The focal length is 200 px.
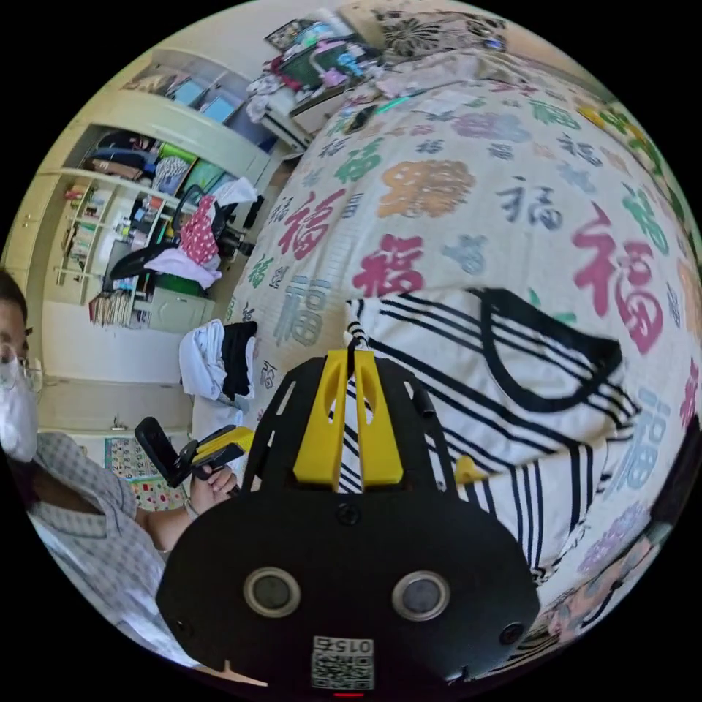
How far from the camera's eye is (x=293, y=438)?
6.9 cm

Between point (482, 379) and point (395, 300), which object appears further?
point (395, 300)

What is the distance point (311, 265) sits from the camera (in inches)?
13.47

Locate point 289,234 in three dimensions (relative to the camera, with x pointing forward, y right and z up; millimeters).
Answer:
(403, -139, 274)

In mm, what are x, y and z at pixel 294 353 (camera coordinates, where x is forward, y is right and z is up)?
(342, -98, 5)

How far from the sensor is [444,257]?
217 mm

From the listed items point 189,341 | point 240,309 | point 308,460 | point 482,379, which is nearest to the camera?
point 308,460

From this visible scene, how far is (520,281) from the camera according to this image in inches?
6.59

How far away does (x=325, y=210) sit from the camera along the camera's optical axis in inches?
13.63

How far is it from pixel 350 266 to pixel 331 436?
10.94 inches

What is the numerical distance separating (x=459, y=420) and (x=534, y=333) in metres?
0.12

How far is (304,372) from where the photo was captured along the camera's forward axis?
99 millimetres

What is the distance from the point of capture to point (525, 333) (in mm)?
163

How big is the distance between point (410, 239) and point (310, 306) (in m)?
0.19

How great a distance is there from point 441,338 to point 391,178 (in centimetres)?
29.2

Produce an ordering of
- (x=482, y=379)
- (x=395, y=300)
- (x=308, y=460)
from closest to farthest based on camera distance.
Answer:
(x=308, y=460), (x=482, y=379), (x=395, y=300)

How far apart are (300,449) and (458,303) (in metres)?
0.21

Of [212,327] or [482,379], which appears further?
[212,327]

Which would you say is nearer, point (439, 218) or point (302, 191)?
point (439, 218)

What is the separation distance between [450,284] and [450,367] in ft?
0.31

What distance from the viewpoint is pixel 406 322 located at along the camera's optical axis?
0.784ft

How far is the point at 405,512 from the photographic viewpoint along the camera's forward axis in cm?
4.4

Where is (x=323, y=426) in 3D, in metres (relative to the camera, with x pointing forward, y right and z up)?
(0.074, -0.011, -0.026)
